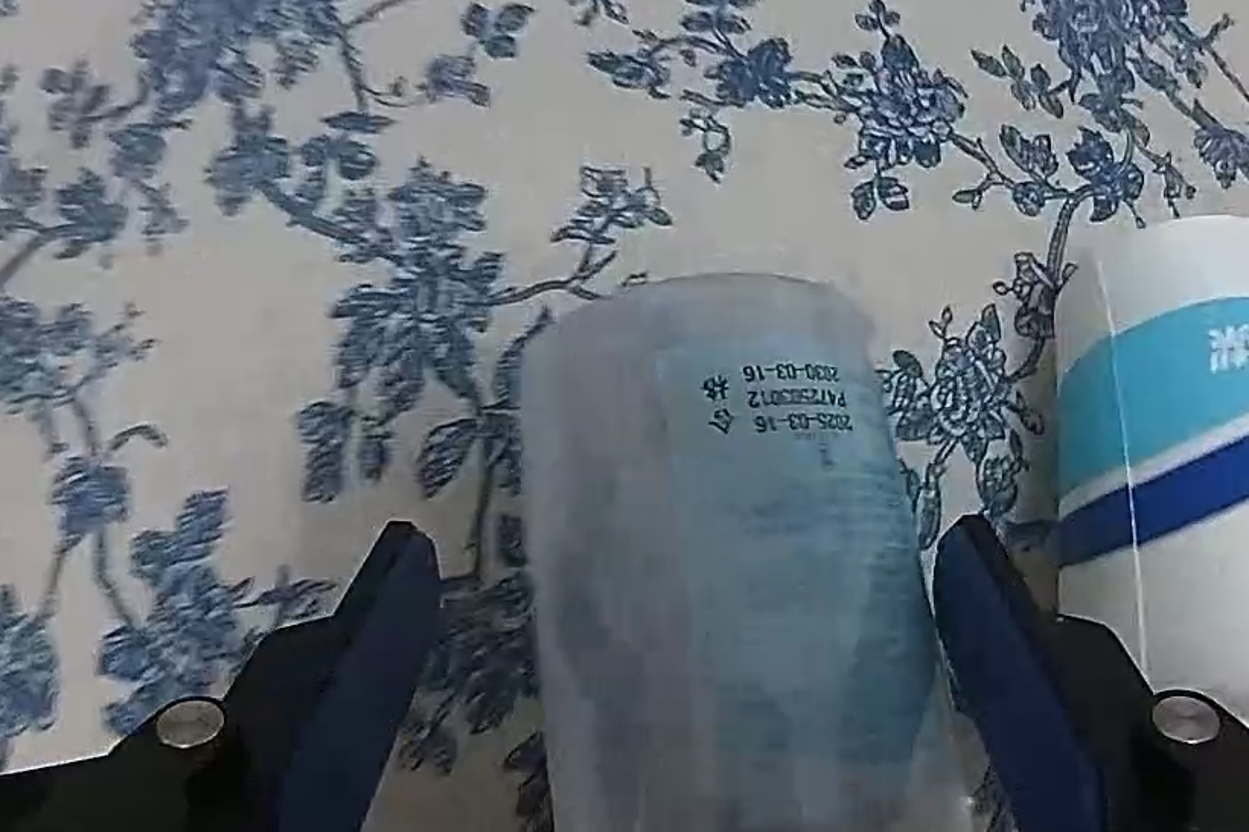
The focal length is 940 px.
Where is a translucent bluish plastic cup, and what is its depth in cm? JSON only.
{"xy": [739, 604], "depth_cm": 10.7}
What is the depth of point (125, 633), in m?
0.142
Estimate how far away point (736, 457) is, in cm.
11.5
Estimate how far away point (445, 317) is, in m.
0.177
